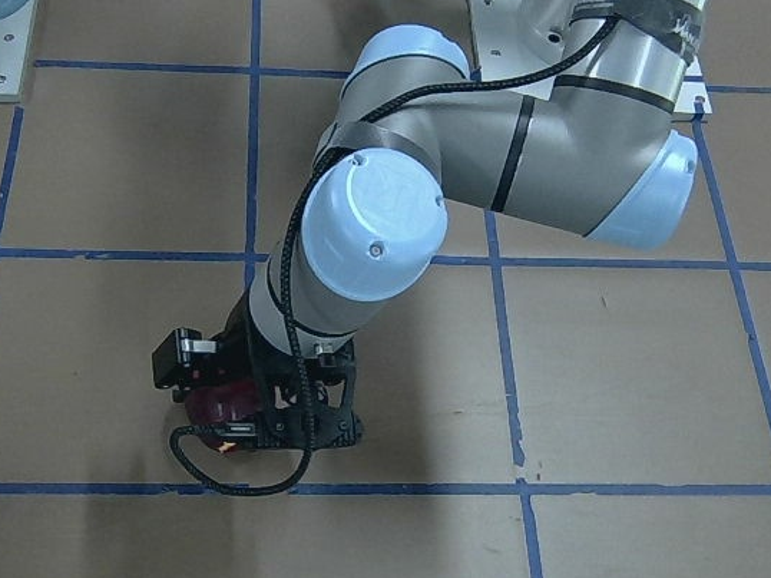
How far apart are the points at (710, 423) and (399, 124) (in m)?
0.480
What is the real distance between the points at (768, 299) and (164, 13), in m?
0.718
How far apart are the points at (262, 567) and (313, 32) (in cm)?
61.8
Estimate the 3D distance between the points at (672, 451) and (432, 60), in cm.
45.3
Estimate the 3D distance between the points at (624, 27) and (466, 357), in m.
0.402
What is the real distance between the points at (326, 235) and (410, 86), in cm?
12.3
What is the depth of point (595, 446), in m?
0.892
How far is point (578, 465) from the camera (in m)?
0.875
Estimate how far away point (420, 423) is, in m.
0.894
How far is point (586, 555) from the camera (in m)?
0.838
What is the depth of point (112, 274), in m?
0.951
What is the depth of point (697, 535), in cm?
85.5
